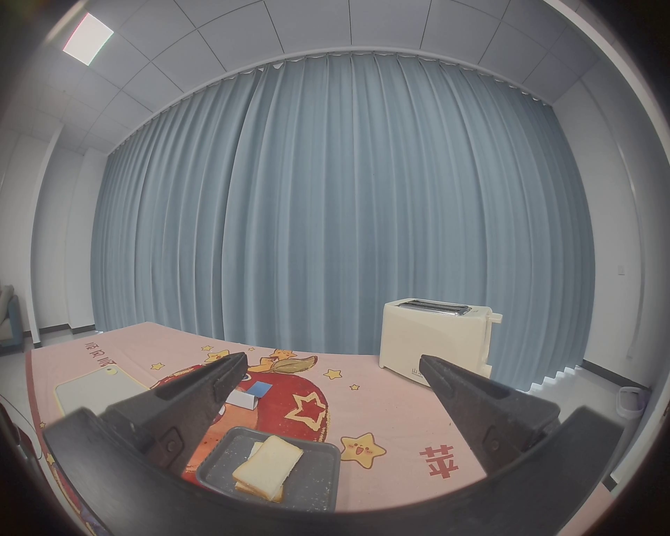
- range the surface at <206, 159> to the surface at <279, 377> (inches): 60
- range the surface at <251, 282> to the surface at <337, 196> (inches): 27
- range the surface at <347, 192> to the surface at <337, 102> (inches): 28
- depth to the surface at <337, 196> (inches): 38
